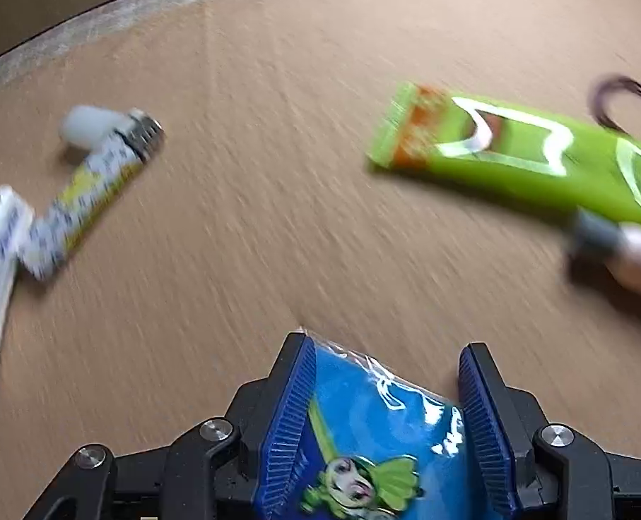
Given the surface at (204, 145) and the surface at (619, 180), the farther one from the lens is the surface at (204, 145).
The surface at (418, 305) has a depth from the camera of 15.2 centimeters.
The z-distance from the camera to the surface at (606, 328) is 13.8 centimeters.
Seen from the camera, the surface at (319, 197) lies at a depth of 17.5 centimeters.
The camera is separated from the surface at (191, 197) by 18.2 centimeters.
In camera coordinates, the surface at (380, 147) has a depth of 17.9 centimeters.
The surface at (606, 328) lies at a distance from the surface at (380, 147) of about 11.9 centimeters.
